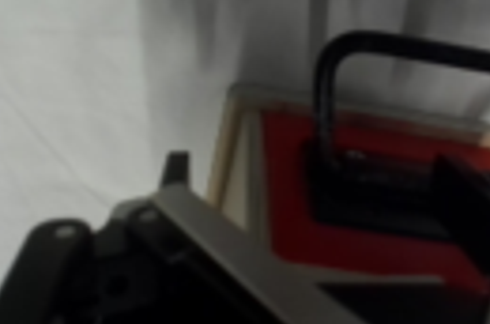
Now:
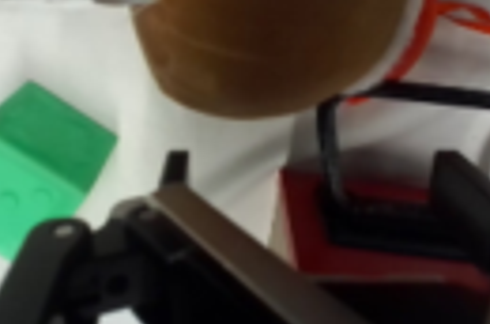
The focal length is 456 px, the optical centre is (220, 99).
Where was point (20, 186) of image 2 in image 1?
out of view
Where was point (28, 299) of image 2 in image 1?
on the gripper
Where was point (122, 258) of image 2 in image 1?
on the gripper
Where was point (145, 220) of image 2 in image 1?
on the gripper
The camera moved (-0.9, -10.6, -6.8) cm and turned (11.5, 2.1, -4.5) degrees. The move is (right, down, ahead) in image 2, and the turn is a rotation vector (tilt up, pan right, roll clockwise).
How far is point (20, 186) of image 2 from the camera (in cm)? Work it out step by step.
Match in image 1: out of view, so can't triangulate
Depth: about 19.9 cm
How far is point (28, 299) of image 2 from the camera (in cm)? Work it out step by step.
Match in image 1: it moves with the camera, so can't triangulate
Depth: about 8.1 cm
